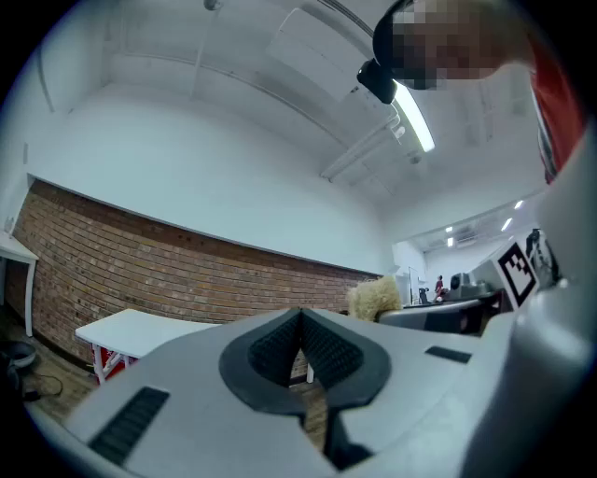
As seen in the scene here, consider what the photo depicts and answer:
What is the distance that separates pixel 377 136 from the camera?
153.1 cm

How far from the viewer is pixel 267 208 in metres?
1.420

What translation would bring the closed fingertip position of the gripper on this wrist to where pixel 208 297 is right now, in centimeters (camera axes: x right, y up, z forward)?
(-75.7, -43.7, 90.3)

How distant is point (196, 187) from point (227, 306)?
108.2cm

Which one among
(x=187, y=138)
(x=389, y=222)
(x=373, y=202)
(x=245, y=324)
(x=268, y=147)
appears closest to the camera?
(x=245, y=324)

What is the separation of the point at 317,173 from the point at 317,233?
105.7cm

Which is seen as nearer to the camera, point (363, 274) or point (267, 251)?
point (267, 251)

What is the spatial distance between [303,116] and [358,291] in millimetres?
2204

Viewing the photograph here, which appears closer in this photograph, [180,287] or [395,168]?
[180,287]

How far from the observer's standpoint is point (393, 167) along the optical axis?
2.242 meters

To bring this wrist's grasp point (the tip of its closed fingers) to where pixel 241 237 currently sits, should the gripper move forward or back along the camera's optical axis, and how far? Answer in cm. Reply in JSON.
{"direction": "forward", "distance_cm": 107.5}

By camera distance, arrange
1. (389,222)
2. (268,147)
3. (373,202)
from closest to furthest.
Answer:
(268,147) → (389,222) → (373,202)

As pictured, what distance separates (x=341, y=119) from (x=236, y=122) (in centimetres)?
145.7

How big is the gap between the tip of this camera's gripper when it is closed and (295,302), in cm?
150.3

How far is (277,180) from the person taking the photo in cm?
160.1

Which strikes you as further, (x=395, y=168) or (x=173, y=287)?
(x=395, y=168)

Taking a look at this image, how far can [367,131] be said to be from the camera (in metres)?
1.714

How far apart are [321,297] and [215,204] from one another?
1.567 metres

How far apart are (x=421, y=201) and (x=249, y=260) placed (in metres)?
3.391

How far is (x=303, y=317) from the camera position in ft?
0.343

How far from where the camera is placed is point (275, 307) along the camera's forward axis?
1.327 metres

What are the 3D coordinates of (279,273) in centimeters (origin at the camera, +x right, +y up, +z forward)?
(-20.0, -36.4, 145.8)

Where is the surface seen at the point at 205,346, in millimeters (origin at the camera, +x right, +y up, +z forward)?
(-41, -48, 47)

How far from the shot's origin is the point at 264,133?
5.542 ft

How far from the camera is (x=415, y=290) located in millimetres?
3175

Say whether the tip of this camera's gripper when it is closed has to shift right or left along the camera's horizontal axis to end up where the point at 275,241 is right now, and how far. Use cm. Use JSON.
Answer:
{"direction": "left", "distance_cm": 23.2}

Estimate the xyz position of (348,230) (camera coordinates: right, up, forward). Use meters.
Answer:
(0.796, 0.136, 2.168)
